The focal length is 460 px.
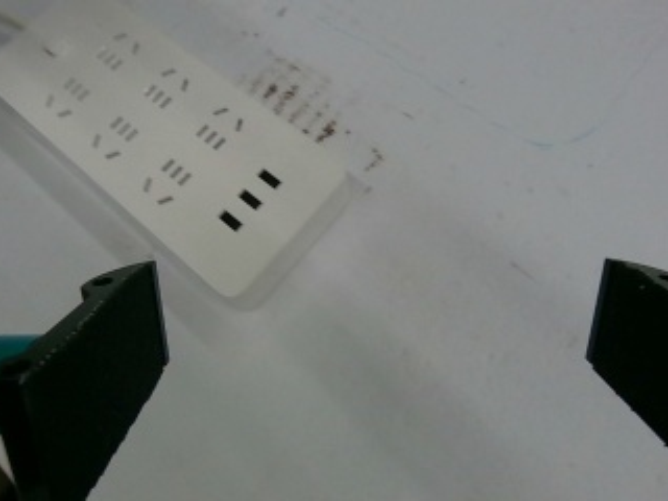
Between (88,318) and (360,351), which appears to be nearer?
(88,318)

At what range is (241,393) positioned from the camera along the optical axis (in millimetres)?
218

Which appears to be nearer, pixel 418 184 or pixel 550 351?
pixel 550 351

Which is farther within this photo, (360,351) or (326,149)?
(326,149)

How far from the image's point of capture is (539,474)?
19.8 cm

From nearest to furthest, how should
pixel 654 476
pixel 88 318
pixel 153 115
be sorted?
pixel 88 318
pixel 654 476
pixel 153 115

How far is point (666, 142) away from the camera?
0.243 meters

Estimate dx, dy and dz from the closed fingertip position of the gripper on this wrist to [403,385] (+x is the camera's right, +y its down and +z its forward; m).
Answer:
(0.026, 0.057, 0.101)

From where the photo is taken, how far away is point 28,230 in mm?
253

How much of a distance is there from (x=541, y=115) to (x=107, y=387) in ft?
0.836

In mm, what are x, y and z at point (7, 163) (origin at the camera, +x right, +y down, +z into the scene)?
(-197, -52, 268)

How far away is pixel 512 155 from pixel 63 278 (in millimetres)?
253

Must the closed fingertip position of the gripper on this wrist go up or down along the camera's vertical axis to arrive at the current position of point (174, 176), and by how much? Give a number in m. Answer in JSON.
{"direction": "up", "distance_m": 0.044}

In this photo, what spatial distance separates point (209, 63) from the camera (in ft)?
0.924

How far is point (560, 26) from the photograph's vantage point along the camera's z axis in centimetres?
27.2

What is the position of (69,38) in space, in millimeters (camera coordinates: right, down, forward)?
(-152, -122, 257)

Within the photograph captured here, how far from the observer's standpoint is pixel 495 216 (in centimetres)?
23.7

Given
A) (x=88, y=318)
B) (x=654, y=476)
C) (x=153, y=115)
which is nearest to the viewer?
(x=88, y=318)

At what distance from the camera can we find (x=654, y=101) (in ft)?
0.825

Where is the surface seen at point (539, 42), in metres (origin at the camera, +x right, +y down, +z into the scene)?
(0.122, -0.123, 0.269)

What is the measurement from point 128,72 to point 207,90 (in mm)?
49

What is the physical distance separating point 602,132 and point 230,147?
0.654 ft

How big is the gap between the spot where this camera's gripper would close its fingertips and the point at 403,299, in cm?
11.9

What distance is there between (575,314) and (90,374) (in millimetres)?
214

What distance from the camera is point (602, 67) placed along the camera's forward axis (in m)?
0.260

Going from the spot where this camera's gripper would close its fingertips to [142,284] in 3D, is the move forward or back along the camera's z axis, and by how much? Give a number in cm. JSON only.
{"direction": "back", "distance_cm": 2.4}

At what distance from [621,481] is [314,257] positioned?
0.169 meters
